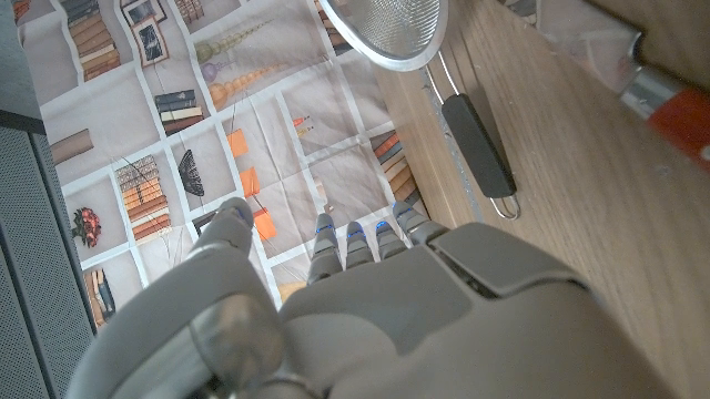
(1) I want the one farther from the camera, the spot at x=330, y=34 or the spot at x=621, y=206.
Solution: spot at x=330, y=34
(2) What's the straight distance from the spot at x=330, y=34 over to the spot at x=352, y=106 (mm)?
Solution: 166
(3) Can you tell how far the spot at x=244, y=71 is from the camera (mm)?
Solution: 588
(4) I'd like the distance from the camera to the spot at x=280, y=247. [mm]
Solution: 553
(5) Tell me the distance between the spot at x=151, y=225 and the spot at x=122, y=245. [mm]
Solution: 85
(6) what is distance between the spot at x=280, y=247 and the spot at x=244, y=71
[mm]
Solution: 392
